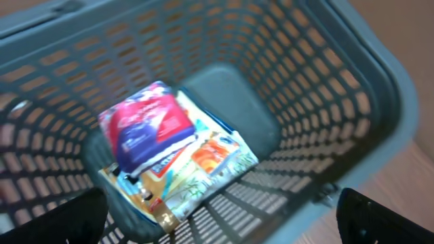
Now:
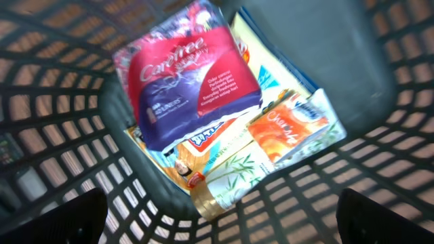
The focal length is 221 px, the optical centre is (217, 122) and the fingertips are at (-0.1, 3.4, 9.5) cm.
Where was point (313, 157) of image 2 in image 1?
[239, 176]
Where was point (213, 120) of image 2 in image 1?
[166, 147]
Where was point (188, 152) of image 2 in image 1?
[150, 179]
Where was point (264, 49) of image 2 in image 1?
[197, 109]
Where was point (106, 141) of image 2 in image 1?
[84, 178]
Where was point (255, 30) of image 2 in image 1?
[192, 98]
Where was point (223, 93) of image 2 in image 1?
[172, 128]
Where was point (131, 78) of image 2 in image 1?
[112, 126]
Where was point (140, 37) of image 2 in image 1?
[118, 103]
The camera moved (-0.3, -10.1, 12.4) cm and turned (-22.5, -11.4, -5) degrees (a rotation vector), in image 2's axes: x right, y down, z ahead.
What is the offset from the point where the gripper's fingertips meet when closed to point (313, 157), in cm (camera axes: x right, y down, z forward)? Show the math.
In image 1: (239, 176)
Lens distortion: small
With the camera's turn undone = (239, 176) rotated by (22.5, 11.4, 5) degrees = (283, 92)
Disparity in y = 92 − 157 = -65 px
Pixels from centre = 92 − 122 = -30 px
Depth = (focal length × move down − pixels from centre × move ahead) / disparity = (221 × (-10.1) − (-30) × 12.4) / (-65) = (-2232.1 − (-372)) / (-65) = -1860.1 / (-65) = 28.6 cm
Right of the camera = (x − centre x) × depth / focal length = (313 − 217) × 28.6 / 221 = 12.4 cm
Down from the camera = (y − centre y) × depth / focal length = (157 − 122) × 28.6 / 221 = 4.5 cm
Offset = (right, down, depth) − fingertips = (12.4, 4.5, 28.6) − (-0.1, 3.4, 9.5) = (12.5, 1.1, 19.1) cm
Between the fingers? no
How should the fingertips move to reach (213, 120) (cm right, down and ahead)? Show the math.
In image 1: (166, 147)
Lens distortion: small
With the camera's turn undone = (166, 147) rotated by (22.5, 11.4, 5) degrees = (212, 56)
Disparity in y = 56 − 120 = -64 px
Pixels from centre = 56 − 122 = -66 px
Depth = (focal length × move down − pixels from centre × move ahead) / disparity = (221 × (-10.1) − (-66) × 12.4) / (-64) = (-2232.1 − (-818.4)) / (-64) = -1413.7 / (-64) = 22.1 cm
Right of the camera = (x − centre x) × depth / focal length = (213 − 217) × 22.1 / 221 = -0.4 cm
Down from the camera = (y − centre y) × depth / focal length = (120 − 122) × 22.1 / 221 = -0.2 cm
Offset = (right, down, depth) − fingertips = (-0.4, -0.2, 22.1) − (-0.1, 3.4, 9.5) = (-0.3, -3.6, 12.6) cm
Between the fingers? no
